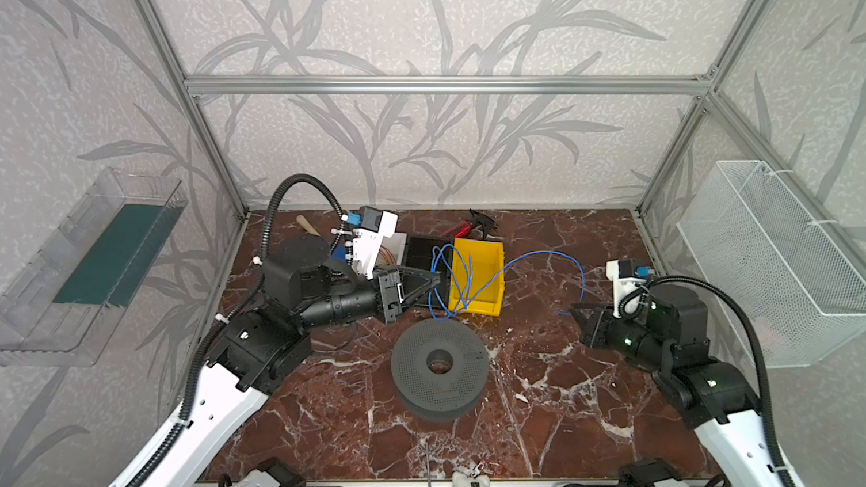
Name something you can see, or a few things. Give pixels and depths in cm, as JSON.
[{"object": "aluminium frame profile", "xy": [195, 86], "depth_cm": 95.7}]
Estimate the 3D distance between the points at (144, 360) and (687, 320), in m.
0.971
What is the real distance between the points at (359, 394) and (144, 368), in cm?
43.7
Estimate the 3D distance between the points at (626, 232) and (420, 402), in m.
0.767
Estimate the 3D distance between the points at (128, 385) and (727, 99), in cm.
139.1
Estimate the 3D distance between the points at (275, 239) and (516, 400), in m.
0.750
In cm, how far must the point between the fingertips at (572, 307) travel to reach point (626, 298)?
12.7
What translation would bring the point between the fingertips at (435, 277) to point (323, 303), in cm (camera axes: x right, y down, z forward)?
-13.7, 2.4, -8.6
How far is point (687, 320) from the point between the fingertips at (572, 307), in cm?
23.2
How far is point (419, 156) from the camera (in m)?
1.148
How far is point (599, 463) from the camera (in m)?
0.812
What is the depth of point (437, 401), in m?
0.814
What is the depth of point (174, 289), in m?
0.962
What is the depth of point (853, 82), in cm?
67.8
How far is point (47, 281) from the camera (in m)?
0.640
